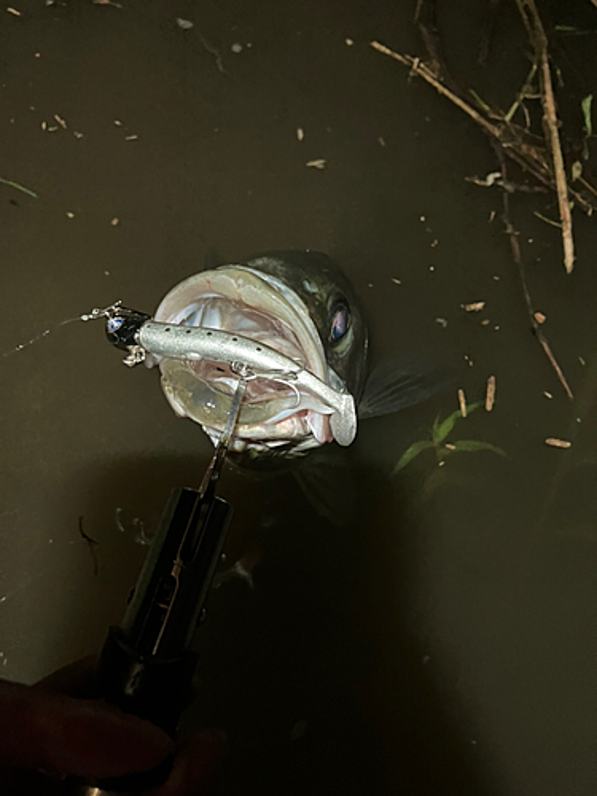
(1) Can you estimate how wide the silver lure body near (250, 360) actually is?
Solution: I'd put it at 0.6 inches.
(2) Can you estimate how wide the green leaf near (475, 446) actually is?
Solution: I'd put it at 0.3 inches.
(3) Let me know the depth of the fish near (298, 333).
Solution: Looks like 15.4 inches.
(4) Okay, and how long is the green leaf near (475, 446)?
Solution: 1.3 inches.
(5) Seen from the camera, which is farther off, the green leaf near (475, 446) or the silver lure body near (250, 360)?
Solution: That's the green leaf.
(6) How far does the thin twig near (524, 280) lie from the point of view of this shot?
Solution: Looks like 20.1 inches.
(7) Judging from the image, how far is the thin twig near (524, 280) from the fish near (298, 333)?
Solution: My estimate is 7.4 inches.
